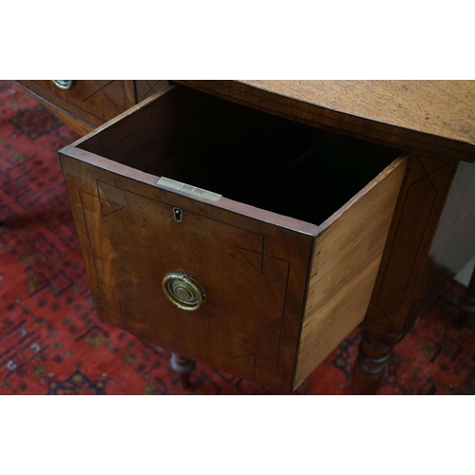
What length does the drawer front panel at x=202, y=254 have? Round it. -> ~33 centimetres.
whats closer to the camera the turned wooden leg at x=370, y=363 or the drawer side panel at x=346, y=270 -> The drawer side panel.
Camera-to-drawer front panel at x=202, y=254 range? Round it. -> ~112 centimetres.
